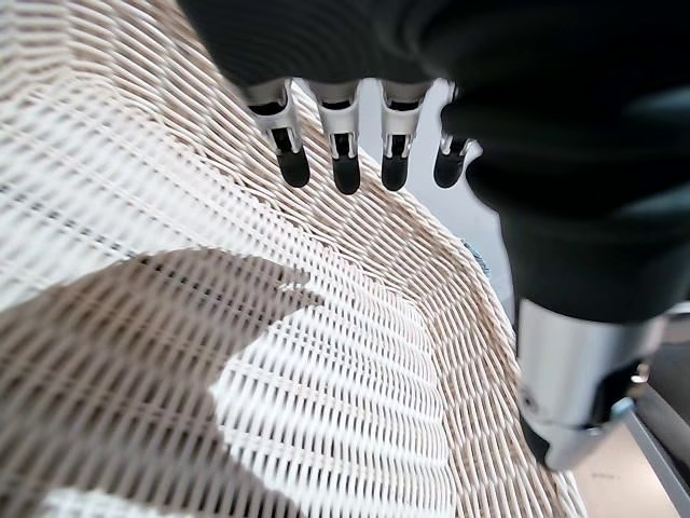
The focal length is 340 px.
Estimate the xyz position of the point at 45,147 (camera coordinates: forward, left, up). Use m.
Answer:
(0.135, 0.123, 0.053)

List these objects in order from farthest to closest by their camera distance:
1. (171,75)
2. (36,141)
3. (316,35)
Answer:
(171,75) > (36,141) > (316,35)

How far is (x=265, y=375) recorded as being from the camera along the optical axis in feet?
0.500

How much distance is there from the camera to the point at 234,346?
0.488 feet

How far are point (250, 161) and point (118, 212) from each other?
0.087 m

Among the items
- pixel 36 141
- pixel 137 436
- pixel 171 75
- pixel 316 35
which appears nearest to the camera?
pixel 316 35

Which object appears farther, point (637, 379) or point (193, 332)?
point (193, 332)

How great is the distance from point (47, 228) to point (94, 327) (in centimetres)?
4.1

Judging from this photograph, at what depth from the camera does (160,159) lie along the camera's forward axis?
174 mm

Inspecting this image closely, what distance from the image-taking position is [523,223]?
57 mm

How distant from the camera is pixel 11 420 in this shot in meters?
0.089

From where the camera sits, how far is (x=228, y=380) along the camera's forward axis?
5.44 inches

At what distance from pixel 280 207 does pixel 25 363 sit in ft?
0.511

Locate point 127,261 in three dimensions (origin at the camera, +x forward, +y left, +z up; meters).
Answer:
(0.135, 0.089, 0.007)

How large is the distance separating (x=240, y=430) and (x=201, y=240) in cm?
9.1

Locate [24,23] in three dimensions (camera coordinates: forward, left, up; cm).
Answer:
(13.1, 13.2, 10.3)

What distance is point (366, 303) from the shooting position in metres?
0.240

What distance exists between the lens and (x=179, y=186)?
0.573 feet

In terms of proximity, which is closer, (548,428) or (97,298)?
(548,428)

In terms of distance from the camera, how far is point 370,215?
0.809 feet

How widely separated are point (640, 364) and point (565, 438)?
0.025 m

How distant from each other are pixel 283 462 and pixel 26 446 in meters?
0.081

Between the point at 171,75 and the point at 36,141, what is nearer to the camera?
the point at 36,141
